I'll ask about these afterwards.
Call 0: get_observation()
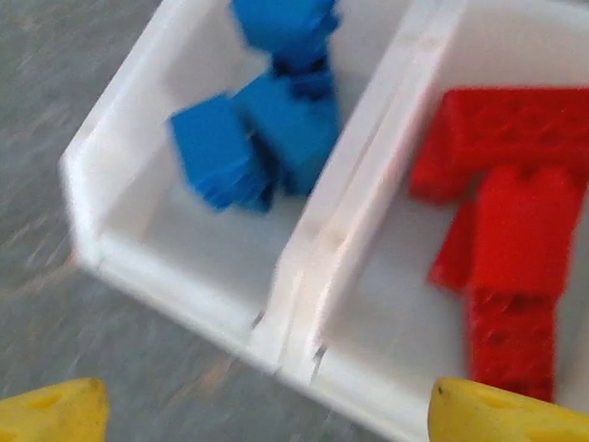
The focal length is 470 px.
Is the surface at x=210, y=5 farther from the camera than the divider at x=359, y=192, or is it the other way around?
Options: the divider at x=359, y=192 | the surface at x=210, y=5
the surface at x=210, y=5
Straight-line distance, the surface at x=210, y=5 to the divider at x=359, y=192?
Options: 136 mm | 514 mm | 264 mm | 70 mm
136 mm
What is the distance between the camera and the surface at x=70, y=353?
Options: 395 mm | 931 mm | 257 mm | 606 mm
257 mm
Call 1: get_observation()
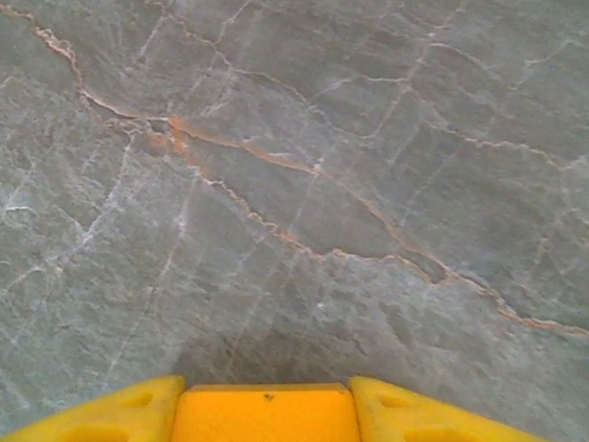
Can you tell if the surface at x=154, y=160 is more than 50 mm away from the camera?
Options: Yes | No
Yes
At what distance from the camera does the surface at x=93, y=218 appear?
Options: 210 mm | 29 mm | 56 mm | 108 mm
108 mm
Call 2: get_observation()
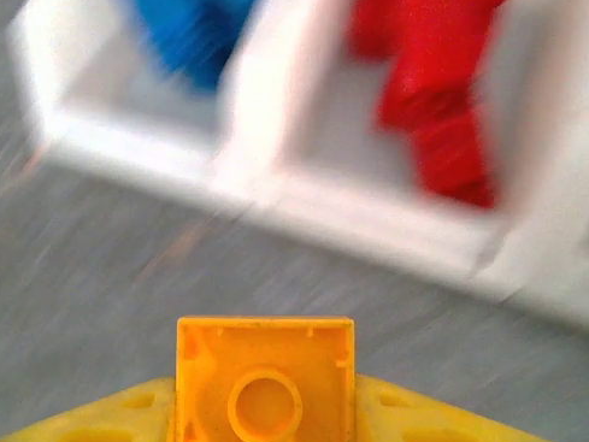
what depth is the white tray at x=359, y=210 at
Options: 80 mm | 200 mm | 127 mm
200 mm
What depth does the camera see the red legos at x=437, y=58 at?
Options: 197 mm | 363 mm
197 mm
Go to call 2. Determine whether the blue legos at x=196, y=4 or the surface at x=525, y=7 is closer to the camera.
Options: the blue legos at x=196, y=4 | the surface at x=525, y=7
the blue legos at x=196, y=4
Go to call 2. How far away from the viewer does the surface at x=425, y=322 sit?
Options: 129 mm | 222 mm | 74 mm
222 mm
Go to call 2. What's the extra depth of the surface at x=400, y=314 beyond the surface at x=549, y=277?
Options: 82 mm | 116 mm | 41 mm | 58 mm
41 mm
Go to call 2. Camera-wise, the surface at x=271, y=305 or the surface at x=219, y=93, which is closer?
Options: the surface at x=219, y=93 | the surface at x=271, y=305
the surface at x=271, y=305
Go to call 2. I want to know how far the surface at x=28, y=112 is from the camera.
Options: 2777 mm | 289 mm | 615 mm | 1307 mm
289 mm
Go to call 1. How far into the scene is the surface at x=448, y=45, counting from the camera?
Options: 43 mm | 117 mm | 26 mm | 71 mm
117 mm
